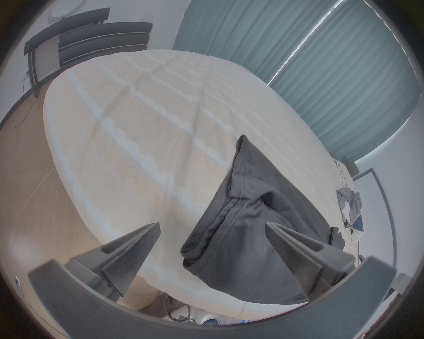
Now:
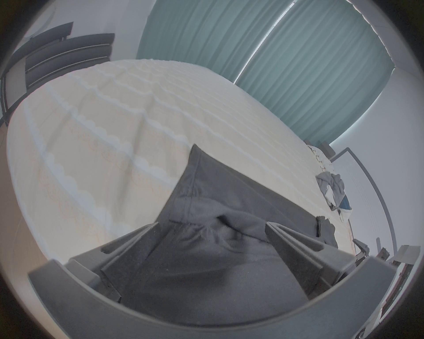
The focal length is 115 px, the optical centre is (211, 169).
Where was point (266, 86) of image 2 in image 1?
[299, 92]
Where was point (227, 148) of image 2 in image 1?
[265, 145]
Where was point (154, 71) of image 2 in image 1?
[198, 65]
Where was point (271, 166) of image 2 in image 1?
[299, 169]
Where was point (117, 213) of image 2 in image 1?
[178, 179]
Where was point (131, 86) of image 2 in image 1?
[181, 75]
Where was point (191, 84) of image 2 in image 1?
[232, 81]
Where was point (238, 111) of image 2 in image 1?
[273, 113]
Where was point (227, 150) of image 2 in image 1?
[265, 146]
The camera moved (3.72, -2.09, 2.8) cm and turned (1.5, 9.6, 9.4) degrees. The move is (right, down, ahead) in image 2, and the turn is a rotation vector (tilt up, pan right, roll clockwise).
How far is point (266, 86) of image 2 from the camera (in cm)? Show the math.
In image 1: (299, 92)
Lens distortion: too large to triangulate
Estimated depth ≈ 114.6 cm
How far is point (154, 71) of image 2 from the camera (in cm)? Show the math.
In image 1: (198, 65)
Lens distortion: too large to triangulate
Estimated depth ≈ 31.3 cm
